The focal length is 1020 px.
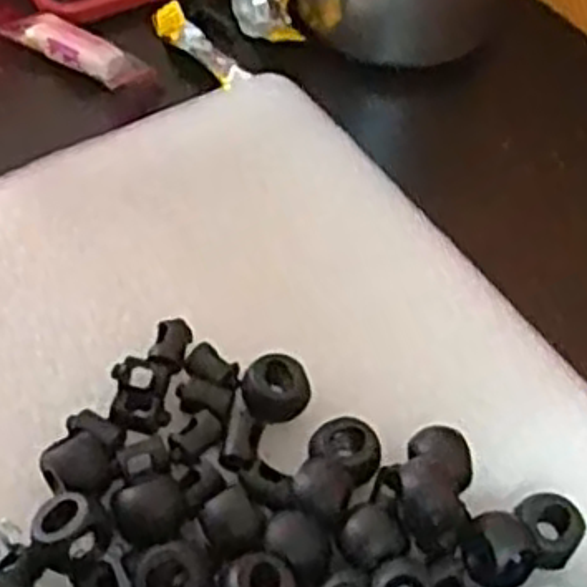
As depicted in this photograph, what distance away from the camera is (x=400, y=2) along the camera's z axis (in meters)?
0.359

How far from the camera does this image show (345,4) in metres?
0.356

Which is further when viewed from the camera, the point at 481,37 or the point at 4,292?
the point at 481,37

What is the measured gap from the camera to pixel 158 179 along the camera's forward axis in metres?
0.320

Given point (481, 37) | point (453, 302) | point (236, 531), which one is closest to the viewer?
point (236, 531)

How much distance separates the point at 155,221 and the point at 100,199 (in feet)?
0.060

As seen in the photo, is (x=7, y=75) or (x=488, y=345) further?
(x=7, y=75)

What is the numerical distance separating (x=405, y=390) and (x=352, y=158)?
0.087 metres

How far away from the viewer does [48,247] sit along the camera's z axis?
0.980 ft

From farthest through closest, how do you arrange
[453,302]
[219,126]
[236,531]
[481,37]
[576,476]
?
[481,37] → [219,126] → [453,302] → [576,476] → [236,531]

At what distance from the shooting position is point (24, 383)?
273mm

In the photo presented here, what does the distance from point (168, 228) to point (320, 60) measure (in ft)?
0.337

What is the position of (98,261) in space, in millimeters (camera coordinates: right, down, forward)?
(-57, -10, 299)

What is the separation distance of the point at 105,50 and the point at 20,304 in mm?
107

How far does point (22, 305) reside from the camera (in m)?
0.287

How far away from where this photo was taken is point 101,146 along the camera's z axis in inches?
12.68

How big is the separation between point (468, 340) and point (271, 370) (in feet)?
0.191

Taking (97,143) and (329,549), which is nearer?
(329,549)

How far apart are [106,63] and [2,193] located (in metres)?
0.068

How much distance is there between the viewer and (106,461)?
0.249m

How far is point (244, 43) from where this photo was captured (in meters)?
0.373

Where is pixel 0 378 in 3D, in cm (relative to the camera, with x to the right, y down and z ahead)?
(-7.8, 2.3, 27.3)

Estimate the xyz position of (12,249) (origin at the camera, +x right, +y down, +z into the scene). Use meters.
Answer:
(-0.082, -0.013, 0.296)
